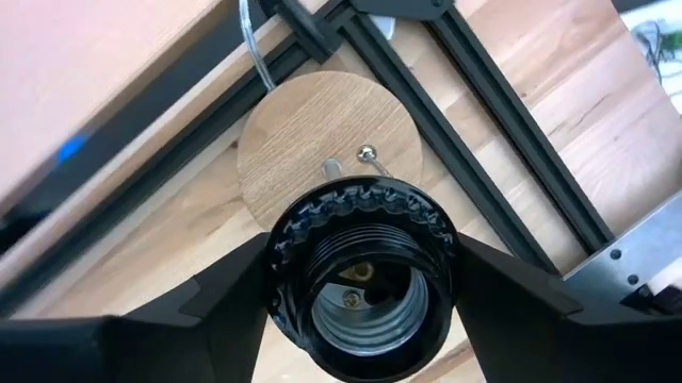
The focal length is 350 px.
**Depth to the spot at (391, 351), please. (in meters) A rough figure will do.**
0.10m from the camera.

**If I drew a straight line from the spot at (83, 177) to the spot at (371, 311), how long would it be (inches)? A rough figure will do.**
I'd say 12in.

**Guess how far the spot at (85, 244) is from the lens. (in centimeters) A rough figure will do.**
I'd estimate 30cm.

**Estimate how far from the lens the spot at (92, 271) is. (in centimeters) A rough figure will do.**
About 31cm.

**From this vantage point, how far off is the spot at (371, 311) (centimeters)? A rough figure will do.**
10cm or so.

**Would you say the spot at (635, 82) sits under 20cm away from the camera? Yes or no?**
no

